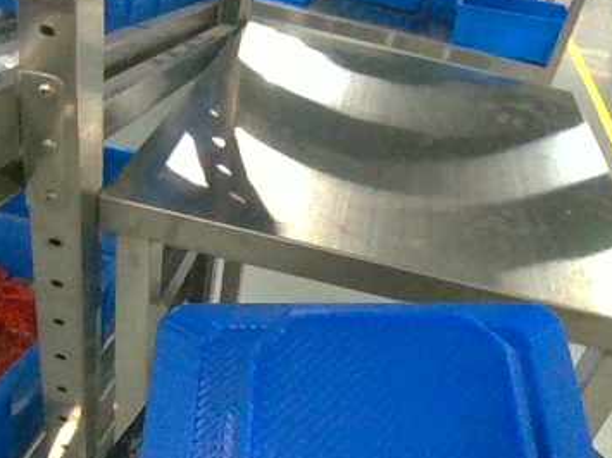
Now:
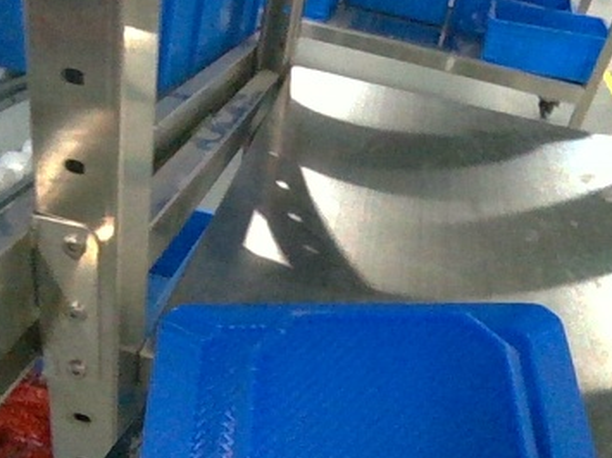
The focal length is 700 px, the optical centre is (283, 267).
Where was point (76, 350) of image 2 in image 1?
[50, 181]
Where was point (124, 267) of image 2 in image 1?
[84, 114]
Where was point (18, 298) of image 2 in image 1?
[8, 139]
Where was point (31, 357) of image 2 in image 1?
[17, 188]
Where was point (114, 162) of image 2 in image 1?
[73, 27]
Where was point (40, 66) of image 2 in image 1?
out of view
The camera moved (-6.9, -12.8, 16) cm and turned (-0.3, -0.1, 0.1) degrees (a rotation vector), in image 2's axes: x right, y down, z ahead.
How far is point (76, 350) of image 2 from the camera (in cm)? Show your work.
Same point in image 1: (50, 181)
Lens distortion: small
Without the rotation = (50, 181) rotated by (0.3, 0.1, -0.1) degrees = (51, 178)
Parallax in y = 178 - 350 = -172 px
Pixels from centre = 178 - 267 = -89 px
Depth = (focal length · move down - pixels from centre · move ahead) / parallax = (700 · (-12.8) - (-89) · 16) / (-172) = (-8960 - (-1424)) / (-172) = -7536 / (-172) = 43.8 cm
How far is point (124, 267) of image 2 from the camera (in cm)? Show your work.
Same point in image 1: (84, 114)
Lens distortion: small
Without the rotation = (84, 114) rotated by (0.3, 0.1, -0.1) degrees = (85, 111)
Parallax in y = 111 - 267 = -156 px
Pixels from centre = 111 - 267 = -156 px
Depth = (focal length · move down - pixels from centre · move ahead) / parallax = (700 · (-12.8) - (-156) · 16) / (-156) = (-8960 - (-2496)) / (-156) = -6464 / (-156) = 41.4 cm
